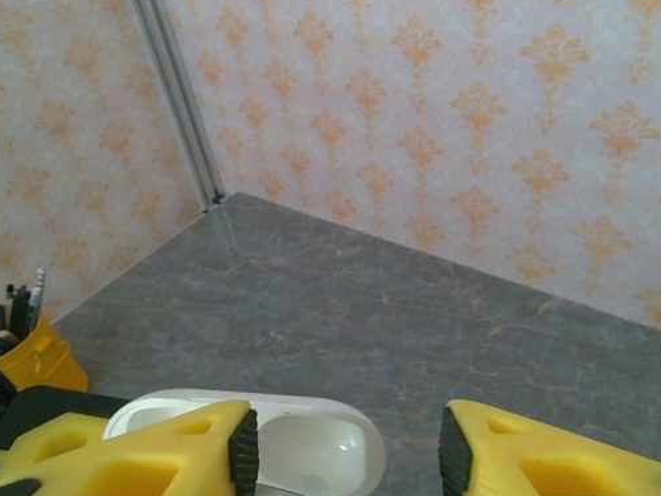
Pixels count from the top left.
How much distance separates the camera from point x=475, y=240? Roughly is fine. It's roughly 64 centimeters from the lens.
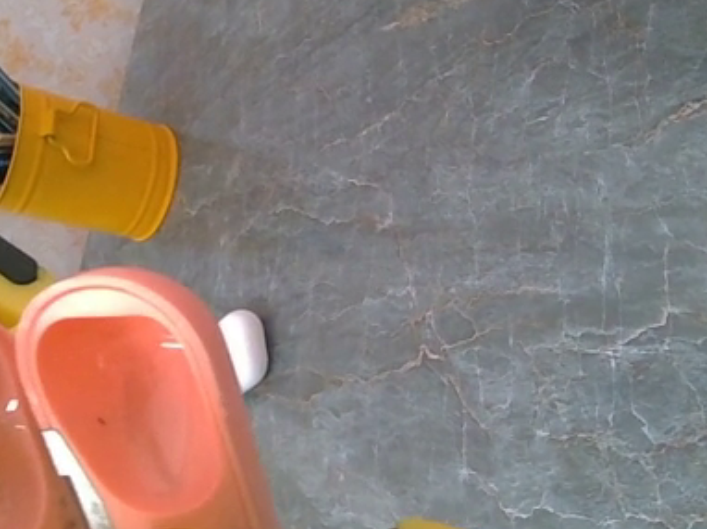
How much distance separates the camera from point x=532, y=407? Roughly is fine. It's roughly 27 centimeters from the lens.
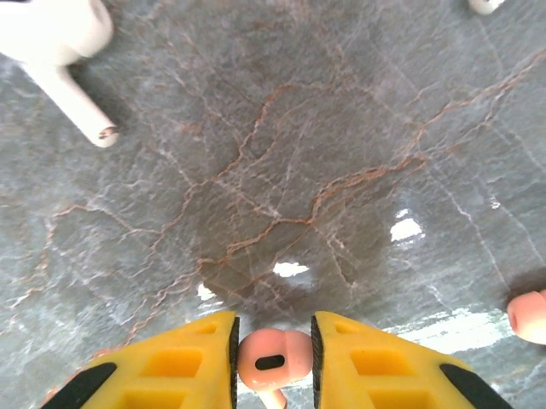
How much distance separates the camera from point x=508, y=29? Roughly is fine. It's roughly 7 centimeters from the lens.
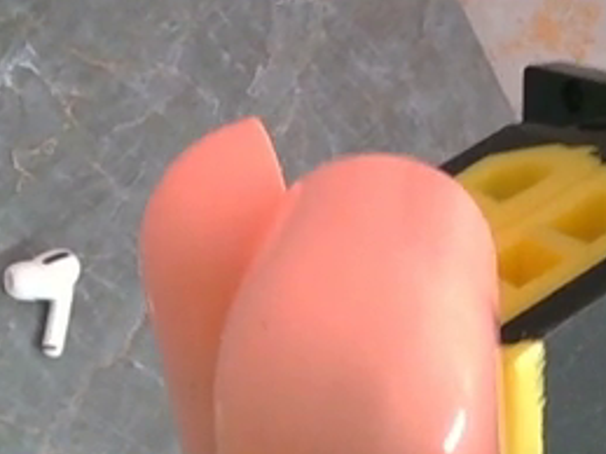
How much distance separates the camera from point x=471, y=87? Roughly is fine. It's roughly 58 centimeters from the lens.
